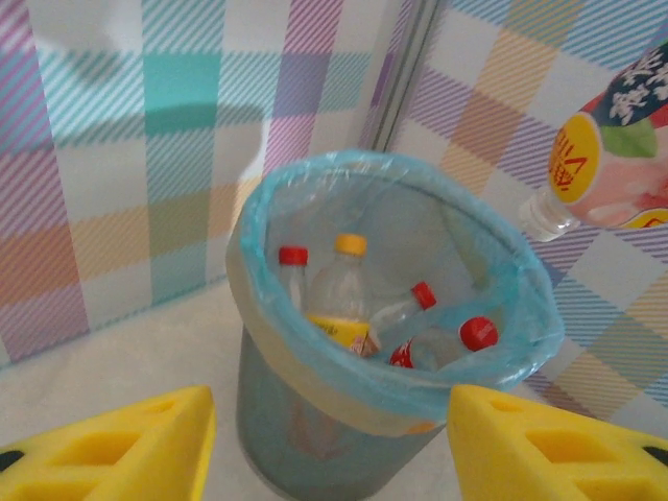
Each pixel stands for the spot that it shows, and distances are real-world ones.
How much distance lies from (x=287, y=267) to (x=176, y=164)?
196 mm

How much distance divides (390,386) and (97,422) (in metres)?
0.193

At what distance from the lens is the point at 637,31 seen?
47.6cm

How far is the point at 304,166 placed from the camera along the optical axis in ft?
1.259

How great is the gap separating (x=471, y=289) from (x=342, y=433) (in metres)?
0.198

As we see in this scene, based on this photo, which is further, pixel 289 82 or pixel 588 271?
pixel 588 271

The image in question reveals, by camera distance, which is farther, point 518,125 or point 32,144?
point 518,125

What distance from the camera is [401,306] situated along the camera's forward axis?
1.525ft

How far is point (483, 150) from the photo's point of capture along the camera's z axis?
2.113 ft

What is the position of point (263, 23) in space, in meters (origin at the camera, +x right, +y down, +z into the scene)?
(-0.073, -0.257, 0.458)

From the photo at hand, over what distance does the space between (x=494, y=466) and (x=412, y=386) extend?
18.1cm

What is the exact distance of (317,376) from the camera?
250 mm

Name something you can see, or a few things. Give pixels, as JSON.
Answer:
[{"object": "bin", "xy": [313, 418]}]

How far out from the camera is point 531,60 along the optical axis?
0.558 meters

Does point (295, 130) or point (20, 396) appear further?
point (295, 130)

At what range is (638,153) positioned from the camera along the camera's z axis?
0.176m

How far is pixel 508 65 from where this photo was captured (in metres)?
0.580

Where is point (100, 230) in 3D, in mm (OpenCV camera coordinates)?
(-262, -25, 469)
